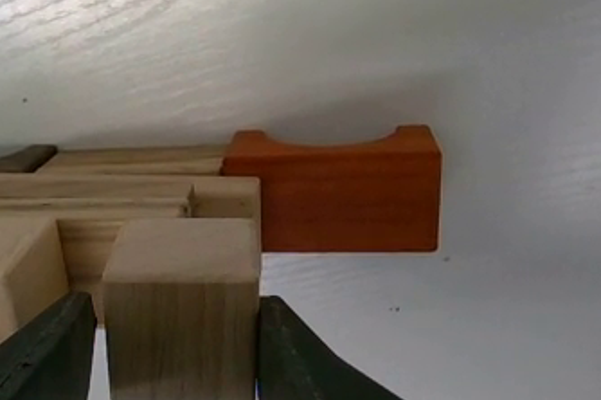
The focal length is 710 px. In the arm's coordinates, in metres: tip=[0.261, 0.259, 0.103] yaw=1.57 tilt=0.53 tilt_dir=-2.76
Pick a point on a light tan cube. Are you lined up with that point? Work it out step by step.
Light tan cube: pixel (180, 280)
Where the gripper would land: (171, 312)
Gap right in the picture: about 0.005 m
Gap up in the picture: about 0.014 m
Picture right, in the arm's axes = (cos(yaw), sin(yaw)) = (cos(1.57), sin(1.57)) = (0.001, 1.000)
Picture up, in the arm's axes = (-sin(yaw), cos(yaw)) = (-1.000, 0.001)
Move = gap right * picture right + gap up * picture up = 0.005 * (0.001, 1.000) + 0.014 * (-1.000, 0.001) = (-0.014, 0.005) m
Goal = tip + move = (0.261, 0.259) + (-0.014, 0.005) = (0.247, 0.264) m
Length of the move = sqrt((-0.014)^2 + 0.005^2) = 0.015 m
Lined up (within 0.02 m)? 0.015 < 0.02, so yes
